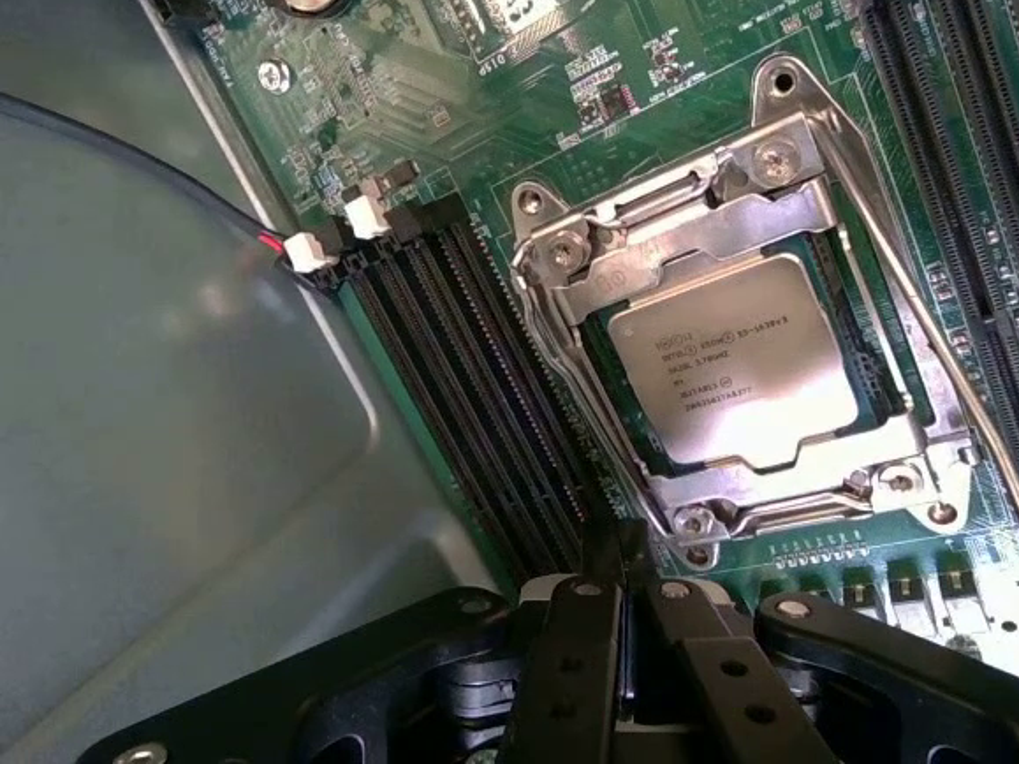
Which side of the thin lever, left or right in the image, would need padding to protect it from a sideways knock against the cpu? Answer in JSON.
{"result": "left"}

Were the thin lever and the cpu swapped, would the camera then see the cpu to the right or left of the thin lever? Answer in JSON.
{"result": "right"}

